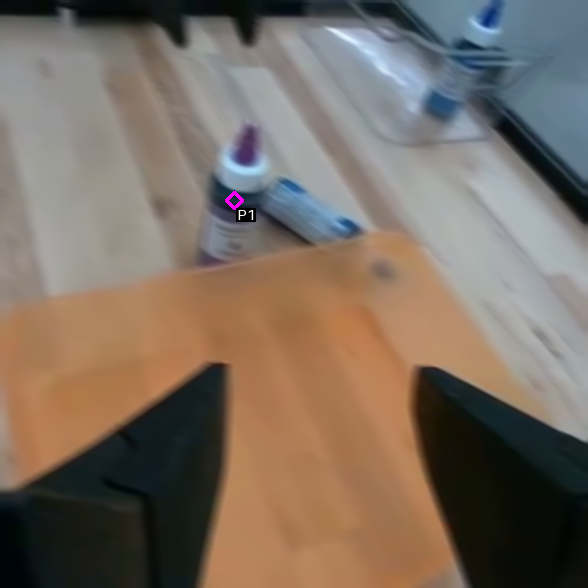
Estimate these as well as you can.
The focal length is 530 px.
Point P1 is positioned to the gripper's left.
